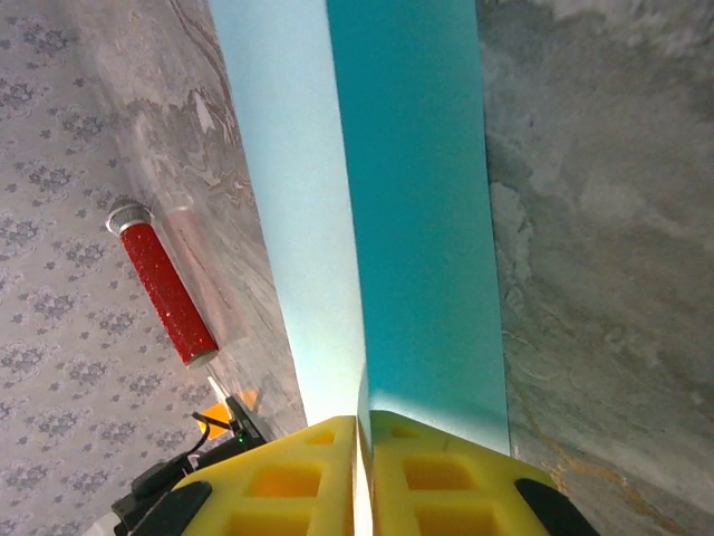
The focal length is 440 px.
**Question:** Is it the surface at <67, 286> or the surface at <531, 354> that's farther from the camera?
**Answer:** The surface at <67, 286>

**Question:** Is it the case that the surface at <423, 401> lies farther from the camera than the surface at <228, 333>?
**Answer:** No

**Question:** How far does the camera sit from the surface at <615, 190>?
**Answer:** 5.6 cm

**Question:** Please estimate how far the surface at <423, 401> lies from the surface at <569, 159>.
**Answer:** 6.2 cm

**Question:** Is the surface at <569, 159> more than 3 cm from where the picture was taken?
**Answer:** Yes

